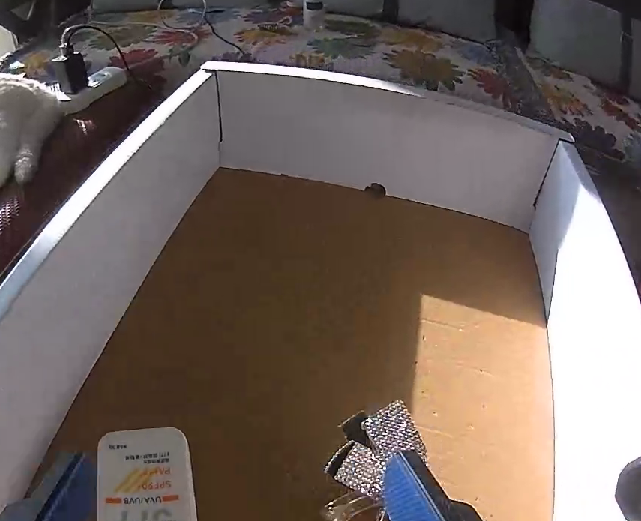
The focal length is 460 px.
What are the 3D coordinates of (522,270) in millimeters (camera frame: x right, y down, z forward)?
(165, 2, 351)

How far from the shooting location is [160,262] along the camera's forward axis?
317mm

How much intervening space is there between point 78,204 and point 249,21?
3.217ft

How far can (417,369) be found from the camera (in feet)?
0.90

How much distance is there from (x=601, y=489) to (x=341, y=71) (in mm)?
772

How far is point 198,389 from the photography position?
0.25m

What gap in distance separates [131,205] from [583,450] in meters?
0.30

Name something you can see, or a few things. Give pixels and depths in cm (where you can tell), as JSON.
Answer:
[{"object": "floral cover", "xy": [395, 34], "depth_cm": 101.6}, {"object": "white-walled cardboard box", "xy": [7, 355], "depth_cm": 16.7}, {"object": "clip", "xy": [378, 490]}, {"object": "power strip", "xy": [97, 82], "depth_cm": 66.9}]

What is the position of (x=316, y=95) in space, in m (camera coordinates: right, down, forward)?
(0.000, -0.131, 0.352)

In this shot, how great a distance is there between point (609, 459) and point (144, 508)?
0.23m

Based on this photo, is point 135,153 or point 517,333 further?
point 517,333

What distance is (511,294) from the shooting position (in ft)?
1.08

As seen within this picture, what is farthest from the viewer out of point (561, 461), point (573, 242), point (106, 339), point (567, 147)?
point (567, 147)

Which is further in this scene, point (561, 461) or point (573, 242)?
point (573, 242)

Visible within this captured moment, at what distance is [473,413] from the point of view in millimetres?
256

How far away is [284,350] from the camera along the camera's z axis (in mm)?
275

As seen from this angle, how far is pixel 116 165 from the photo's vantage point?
9.63 inches

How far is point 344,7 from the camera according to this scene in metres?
1.09
